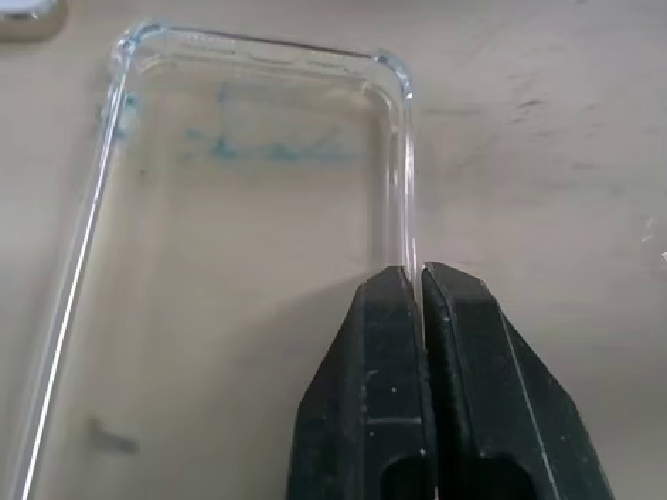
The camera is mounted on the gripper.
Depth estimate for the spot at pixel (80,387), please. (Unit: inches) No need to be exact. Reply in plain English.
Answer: Roughly 4 inches from the viewpoint.
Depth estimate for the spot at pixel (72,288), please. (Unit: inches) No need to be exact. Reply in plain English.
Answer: About 4 inches.
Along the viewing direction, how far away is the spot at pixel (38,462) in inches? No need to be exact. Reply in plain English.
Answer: The camera is 3 inches from the spot at pixel (38,462).
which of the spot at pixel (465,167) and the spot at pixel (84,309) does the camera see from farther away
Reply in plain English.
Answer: The spot at pixel (465,167) is the more distant one.
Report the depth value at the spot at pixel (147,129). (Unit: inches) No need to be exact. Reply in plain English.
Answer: The depth is 4 inches.
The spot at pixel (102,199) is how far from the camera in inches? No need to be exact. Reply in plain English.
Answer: Somewhere near 4 inches.
